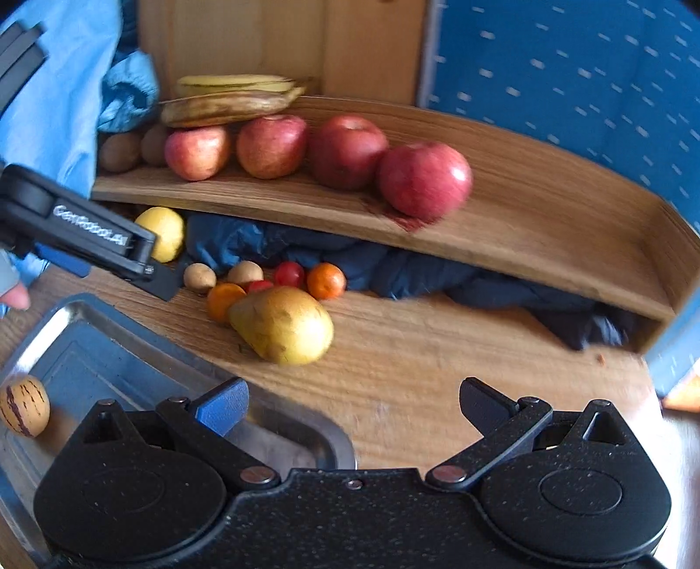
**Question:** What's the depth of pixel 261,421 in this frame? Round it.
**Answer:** roughly 0.19 m

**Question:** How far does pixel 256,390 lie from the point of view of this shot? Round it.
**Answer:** roughly 0.19 m

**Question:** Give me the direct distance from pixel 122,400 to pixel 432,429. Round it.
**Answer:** roughly 0.22 m

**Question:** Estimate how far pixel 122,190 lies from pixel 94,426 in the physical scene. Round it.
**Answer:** roughly 0.31 m

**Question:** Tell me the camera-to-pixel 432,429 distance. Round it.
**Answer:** roughly 0.20 m

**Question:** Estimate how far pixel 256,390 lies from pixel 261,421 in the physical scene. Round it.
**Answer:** roughly 0.02 m

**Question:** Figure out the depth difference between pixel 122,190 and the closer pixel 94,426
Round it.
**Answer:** roughly 0.21 m

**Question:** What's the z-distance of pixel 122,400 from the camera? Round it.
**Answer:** roughly 0.19 m

